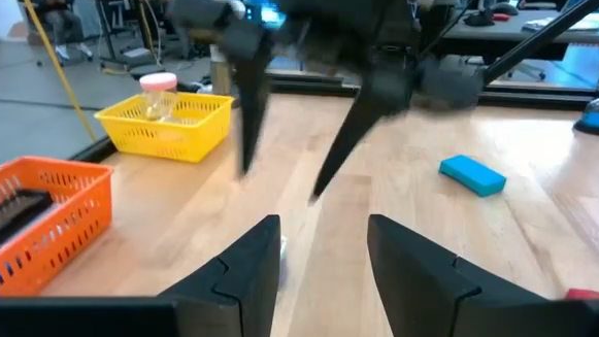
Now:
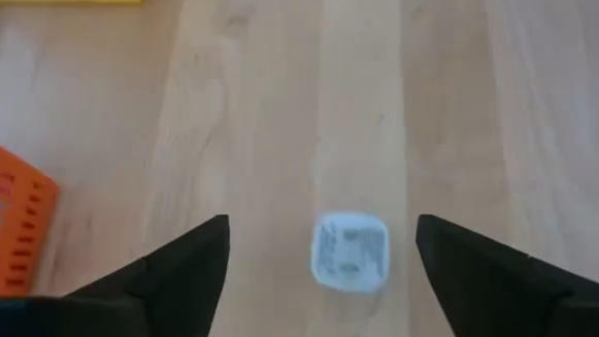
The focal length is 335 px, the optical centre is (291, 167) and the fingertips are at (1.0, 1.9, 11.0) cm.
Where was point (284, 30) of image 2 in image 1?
[265, 184]
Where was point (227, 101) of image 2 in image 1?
[224, 205]
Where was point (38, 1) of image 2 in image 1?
[145, 155]
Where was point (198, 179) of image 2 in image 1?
[195, 233]
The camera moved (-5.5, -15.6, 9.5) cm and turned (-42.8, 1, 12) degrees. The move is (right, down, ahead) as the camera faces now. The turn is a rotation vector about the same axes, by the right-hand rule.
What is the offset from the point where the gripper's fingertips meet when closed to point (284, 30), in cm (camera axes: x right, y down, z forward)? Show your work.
In image 1: (265, 184)
Lens distortion: small
With the camera's turn undone = (265, 184) rotated by (42.8, -1, -12) degrees = (223, -102)
Disparity in y = -102 − 30 = -132 px
Pixels from centre = -102 − 167 = -269 px
Depth = (focal length × move down − pixels from centre × move ahead) / disparity = (335 × (-15.6) − (-269) × 9.5) / (-132) = (-5226 − (-2555.5)) / (-132) = -2670.5 / (-132) = 20.2 cm
Right of the camera = (x − centre x) × depth / focal length = (284 − 291) × 20.2 / 335 = -0.4 cm
Down from the camera = (y − centre y) × depth / focal length = (30 − 167) × 20.2 / 335 = -8.3 cm
From the fingertips = (right, down, depth) − fingertips = (-0.4, -8.3, 20.2) − (1.0, 1.9, 11.0) = (-1.4, -10.2, 9.2) cm
Between the fingers? no
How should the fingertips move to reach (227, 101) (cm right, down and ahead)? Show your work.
In image 1: (224, 205)
Lens distortion: small
With the camera's turn undone = (224, 205) rotated by (42.8, -1, -12) degrees = (183, -58)
Disparity in y = -58 − 101 = -159 px
Pixels from centre = -58 − 167 = -225 px
Depth = (focal length × move down − pixels from centre × move ahead) / disparity = (335 × (-15.6) − (-225) × 9.5) / (-159) = (-5226 − (-2137.5)) / (-159) = -3088.5 / (-159) = 19.4 cm
Right of the camera = (x − centre x) × depth / focal length = (227 − 291) × 19.4 / 335 = -3.7 cm
Down from the camera = (y − centre y) × depth / focal length = (101 − 167) × 19.4 / 335 = -3.8 cm
From the fingertips = (right, down, depth) − fingertips = (-3.7, -3.8, 19.4) − (1.0, 1.9, 11.0) = (-4.7, -5.7, 8.4) cm
Between the fingers? no
